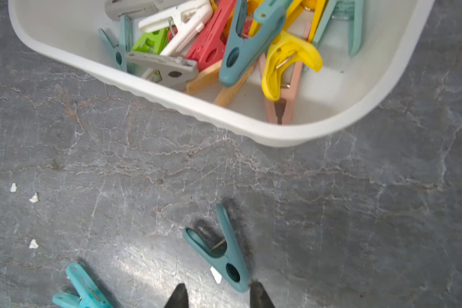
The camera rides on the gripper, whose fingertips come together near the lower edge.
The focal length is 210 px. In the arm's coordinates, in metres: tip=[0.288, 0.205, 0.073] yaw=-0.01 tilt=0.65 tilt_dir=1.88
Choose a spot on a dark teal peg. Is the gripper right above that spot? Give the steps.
Dark teal peg: at (236, 257)
Where the gripper would land: (231, 270)
Gap right in the picture ≈ 0.004 m
Gap up in the picture ≈ 0.008 m
Picture right, in the arm's axes = (cos(yaw), sin(yaw)) = (cos(-0.01), sin(-0.01)) = (1.000, -0.010)
Picture up, in the arm's axes = (-sin(yaw), cos(yaw)) = (0.010, 1.000)
Move = gap right × picture right + gap up × picture up = 0.004 × (1.000, -0.010) + 0.008 × (0.010, 1.000) = (0.004, 0.008) m
New position = tip + move = (0.288, 0.205) + (0.004, 0.008) = (0.292, 0.213) m
Length of the move = √(0.004² + 0.008²) = 0.009 m
Lined up (within 0.02 m)? 0.009 < 0.02, so yes
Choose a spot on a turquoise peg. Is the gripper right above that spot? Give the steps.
Turquoise peg: at (86, 298)
Where the gripper would land: (231, 270)
Gap right in the picture ≈ -0.119 m
Gap up in the picture ≈ -0.029 m
Picture right, in the arm's axes = (cos(yaw), sin(yaw)) = (cos(-0.01), sin(-0.01)) = (1.000, -0.010)
Picture up, in the arm's axes = (-sin(yaw), cos(yaw)) = (0.010, 1.000)
Move = gap right × picture right + gap up × picture up = -0.119 × (1.000, -0.010) + (-0.029) × (0.010, 1.000) = (-0.119, -0.028) m
New position = tip + move = (0.288, 0.205) + (-0.119, -0.028) = (0.169, 0.177) m
Length of the move = √((-0.119)² + (-0.028)²) = 0.122 m
Lined up (within 0.02 m)? 0.122 ≥ 0.02, so no
